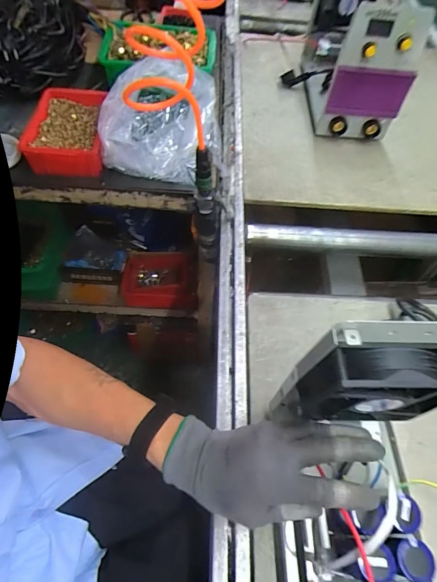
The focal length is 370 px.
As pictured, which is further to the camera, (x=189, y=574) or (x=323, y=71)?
(x=323, y=71)

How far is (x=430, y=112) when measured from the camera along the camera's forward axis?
86.7 centimetres

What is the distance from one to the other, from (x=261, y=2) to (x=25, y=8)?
68.9 centimetres

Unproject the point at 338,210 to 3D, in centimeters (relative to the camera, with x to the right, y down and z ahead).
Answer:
(23.5, -15.8, 71.5)

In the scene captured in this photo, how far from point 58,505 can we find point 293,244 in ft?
1.797

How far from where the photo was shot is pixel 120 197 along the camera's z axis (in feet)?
2.188

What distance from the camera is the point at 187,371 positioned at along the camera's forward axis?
4.117 ft

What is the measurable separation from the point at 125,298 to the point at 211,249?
34.7cm

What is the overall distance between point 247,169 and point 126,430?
551mm

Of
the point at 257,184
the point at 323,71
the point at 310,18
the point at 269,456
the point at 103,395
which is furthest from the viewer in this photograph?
the point at 310,18

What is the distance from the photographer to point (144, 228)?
101.4 cm

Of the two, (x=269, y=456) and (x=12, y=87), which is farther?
(x=12, y=87)

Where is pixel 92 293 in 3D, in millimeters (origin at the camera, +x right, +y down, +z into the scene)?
(-349, 6, 1008)

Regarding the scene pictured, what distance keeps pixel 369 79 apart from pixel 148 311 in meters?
0.730

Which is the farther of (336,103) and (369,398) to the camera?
(336,103)

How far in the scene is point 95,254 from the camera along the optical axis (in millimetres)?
1048

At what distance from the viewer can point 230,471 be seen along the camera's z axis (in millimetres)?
323

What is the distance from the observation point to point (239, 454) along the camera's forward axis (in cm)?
32.9

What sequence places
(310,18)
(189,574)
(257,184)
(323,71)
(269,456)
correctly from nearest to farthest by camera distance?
1. (269,456)
2. (189,574)
3. (257,184)
4. (323,71)
5. (310,18)

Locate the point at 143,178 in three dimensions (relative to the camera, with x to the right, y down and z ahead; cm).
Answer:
(-14.0, -21.3, 68.9)

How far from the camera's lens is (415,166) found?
771 millimetres

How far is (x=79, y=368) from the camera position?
0.415 meters

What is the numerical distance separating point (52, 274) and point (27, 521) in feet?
2.358
